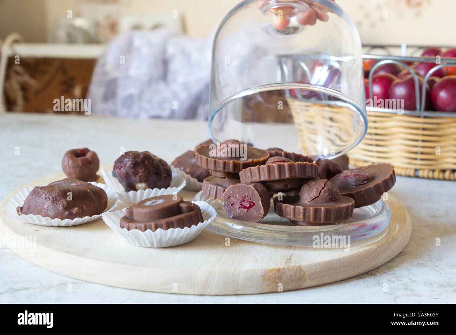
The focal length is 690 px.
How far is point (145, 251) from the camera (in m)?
0.394
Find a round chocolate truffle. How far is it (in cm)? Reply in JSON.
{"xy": [65, 200], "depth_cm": 42.4}
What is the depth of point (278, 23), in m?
0.489
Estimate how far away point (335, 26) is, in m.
0.475
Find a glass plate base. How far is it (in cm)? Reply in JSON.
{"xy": [299, 233], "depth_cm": 40.3}
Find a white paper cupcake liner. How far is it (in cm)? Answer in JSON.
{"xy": [159, 233], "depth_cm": 38.9}
